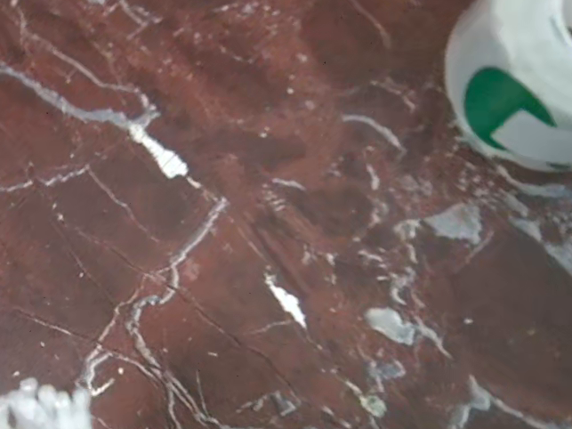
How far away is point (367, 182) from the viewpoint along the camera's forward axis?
0.604 feet

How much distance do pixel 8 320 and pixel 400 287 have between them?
10.9cm

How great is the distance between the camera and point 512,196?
190 millimetres

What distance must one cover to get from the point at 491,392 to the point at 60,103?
14.0cm

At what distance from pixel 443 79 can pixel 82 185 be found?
4.14 inches

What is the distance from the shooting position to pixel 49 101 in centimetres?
17.4

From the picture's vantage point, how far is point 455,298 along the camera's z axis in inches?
7.07

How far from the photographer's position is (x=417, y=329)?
0.575 feet

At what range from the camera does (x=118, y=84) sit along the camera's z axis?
0.587ft

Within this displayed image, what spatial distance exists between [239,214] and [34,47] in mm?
79

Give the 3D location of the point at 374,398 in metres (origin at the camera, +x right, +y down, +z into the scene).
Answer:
(0.022, 0.046, 0.168)

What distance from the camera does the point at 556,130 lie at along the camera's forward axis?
0.17 meters

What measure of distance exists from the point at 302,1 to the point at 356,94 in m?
0.03

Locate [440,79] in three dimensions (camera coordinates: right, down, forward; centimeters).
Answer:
(3.9, -3.3, 19.6)

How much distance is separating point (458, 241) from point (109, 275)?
0.312 feet

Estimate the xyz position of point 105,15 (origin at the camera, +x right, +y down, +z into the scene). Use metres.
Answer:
(-0.056, -0.056, 0.184)

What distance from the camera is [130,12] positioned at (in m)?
0.19

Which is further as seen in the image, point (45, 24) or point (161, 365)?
point (45, 24)

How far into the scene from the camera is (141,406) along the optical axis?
0.511 feet
